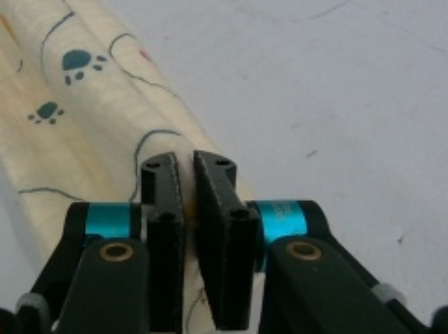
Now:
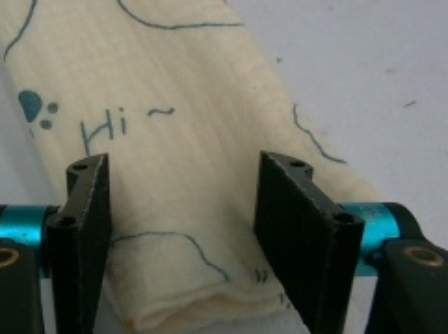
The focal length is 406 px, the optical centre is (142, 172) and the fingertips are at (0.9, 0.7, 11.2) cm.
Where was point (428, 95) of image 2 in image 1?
[327, 143]
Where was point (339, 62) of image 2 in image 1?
[252, 125]
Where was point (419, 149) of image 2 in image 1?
[317, 194]
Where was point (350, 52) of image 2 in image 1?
[261, 115]
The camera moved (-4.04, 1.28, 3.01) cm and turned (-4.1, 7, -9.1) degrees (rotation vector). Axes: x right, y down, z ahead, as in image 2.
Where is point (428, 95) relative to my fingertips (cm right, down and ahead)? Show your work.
Same point in image 1: (327, 143)
Lens distortion: small
Without the rotation = (327, 143) rotated by (4.1, -7, 9.1) degrees = (275, 140)
Shift in x = 275 − 428 = -153 px
Pixels from centre = 275 − 142 = 133 px
Depth = (focal length × move right − pixels from centre × move ahead) ÷ shift = (406 × (-4.04) − 133 × 3.01) ÷ (-153) = (-1640.24 − 400.33) ÷ (-153) = -2040.57 ÷ (-153) = 13.3 cm
Right of the camera = (x − centre x) × depth ÷ focal length = (428 − 142) × 13.3 ÷ 406 = 9.4 cm
Down from the camera = (y − centre y) × depth ÷ focal length = (95 − 172) × 13.3 ÷ 406 = -2.5 cm
From the fingertips = (right, down, depth) − fingertips = (9.4, -2.5, 13.3) − (0.9, 0.7, 11.2) = (8.5, -3.2, 2.1) cm
Between the fingers? no
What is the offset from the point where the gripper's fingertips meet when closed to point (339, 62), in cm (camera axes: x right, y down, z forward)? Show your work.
Same point in image 1: (252, 125)
Lens distortion: small
Without the rotation = (252, 125) rotated by (4.1, -7, 9.1) degrees = (209, 111)
Shift in x = 209 − 339 = -130 px
Pixels from centre = 209 − 142 = 67 px
Depth = (focal length × move right − pixels from centre × move ahead) ÷ shift = (406 × (-4.04) − 67 × 3.01) ÷ (-130) = (-1640.24 − 201.67) ÷ (-130) = -1841.91 ÷ (-130) = 14.2 cm
Right of the camera = (x − centre x) × depth ÷ focal length = (339 − 142) × 14.2 ÷ 406 = 6.9 cm
Down from the camera = (y − centre y) × depth ÷ focal length = (62 − 172) × 14.2 ÷ 406 = -3.8 cm
From the fingertips = (right, down, depth) − fingertips = (6.9, -3.8, 14.2) − (0.9, 0.7, 11.2) = (6.0, -4.5, 3.0) cm
Between the fingers? no
